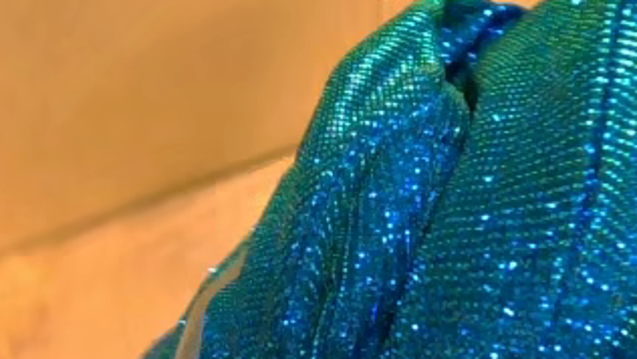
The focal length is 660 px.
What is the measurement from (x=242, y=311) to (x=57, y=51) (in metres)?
0.312

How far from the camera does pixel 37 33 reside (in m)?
0.346

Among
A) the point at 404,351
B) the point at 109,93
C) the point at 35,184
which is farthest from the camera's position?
the point at 35,184

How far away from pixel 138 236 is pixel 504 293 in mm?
454

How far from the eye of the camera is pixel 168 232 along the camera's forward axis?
19.60 inches

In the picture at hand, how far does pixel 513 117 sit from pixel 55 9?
30.5 cm

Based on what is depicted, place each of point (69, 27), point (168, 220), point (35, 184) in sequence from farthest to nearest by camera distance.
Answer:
point (168, 220), point (35, 184), point (69, 27)

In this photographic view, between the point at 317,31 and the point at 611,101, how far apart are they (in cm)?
35.0

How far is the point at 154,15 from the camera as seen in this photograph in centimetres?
36.3

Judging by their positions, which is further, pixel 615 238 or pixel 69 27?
pixel 69 27

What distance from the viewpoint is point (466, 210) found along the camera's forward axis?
0.084 metres

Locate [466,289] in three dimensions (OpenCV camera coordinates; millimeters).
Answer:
(18, 13, 78)

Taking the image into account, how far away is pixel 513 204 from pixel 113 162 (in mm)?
411

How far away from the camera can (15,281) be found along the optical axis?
492 millimetres

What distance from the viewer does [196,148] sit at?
0.477 meters

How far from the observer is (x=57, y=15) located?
341mm

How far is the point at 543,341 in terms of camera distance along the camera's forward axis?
7.2 cm

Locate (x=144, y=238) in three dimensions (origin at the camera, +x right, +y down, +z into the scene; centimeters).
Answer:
(-13.3, 4.6, 49.8)

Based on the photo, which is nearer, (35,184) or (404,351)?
(404,351)

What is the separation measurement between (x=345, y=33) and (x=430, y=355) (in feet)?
1.220

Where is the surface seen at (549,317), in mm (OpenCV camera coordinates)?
(26, 16, 73)

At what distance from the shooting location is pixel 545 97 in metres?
0.086

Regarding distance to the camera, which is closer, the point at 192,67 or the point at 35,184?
the point at 192,67
